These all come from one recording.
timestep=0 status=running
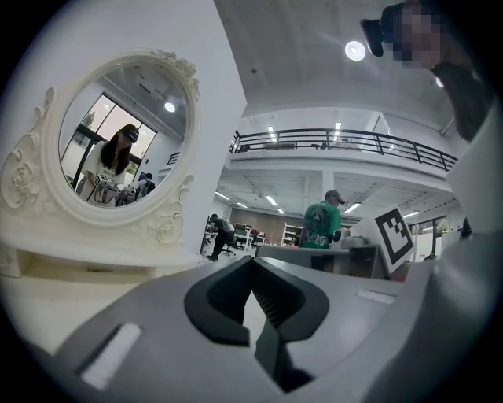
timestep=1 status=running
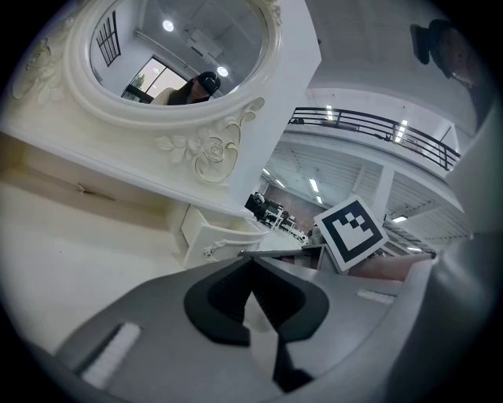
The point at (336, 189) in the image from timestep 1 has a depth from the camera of 12 feet.
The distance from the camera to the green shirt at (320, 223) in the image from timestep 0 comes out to 4 feet.
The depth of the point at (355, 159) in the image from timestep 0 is 7 feet.
